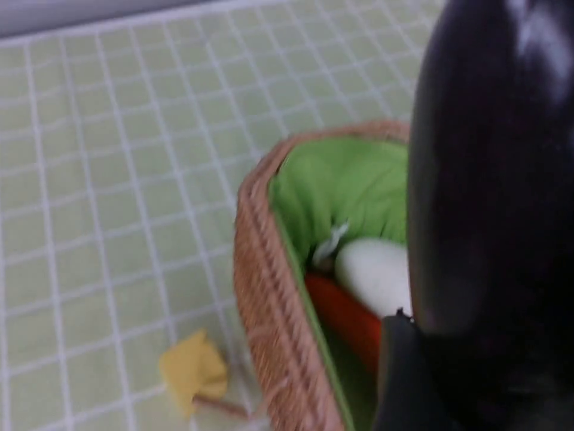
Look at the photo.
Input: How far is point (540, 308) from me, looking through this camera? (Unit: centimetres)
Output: Approximately 8 centimetres
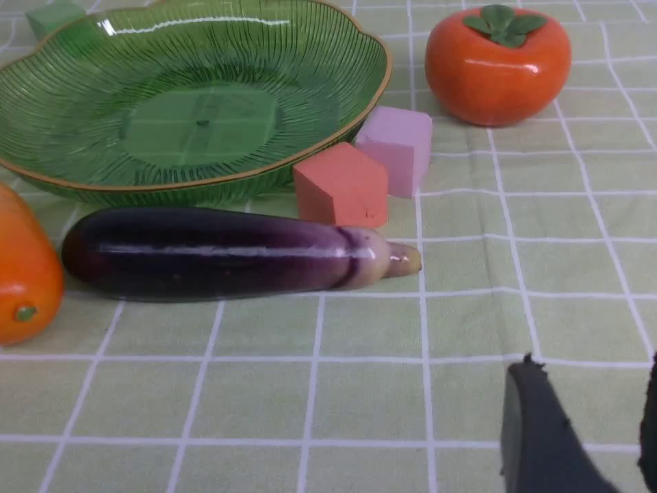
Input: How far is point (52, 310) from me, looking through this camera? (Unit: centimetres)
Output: Approximately 27 centimetres
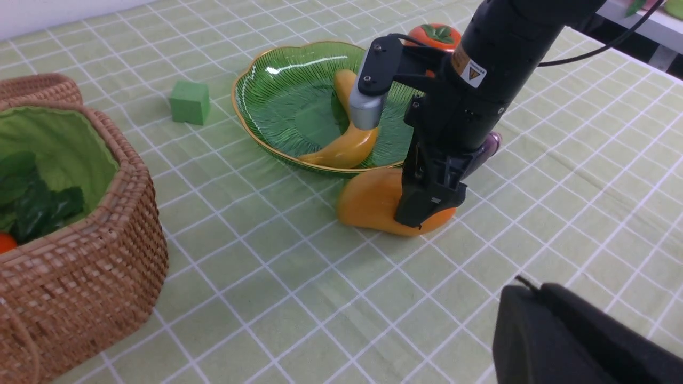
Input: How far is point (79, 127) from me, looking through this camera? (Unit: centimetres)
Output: Approximately 37 centimetres
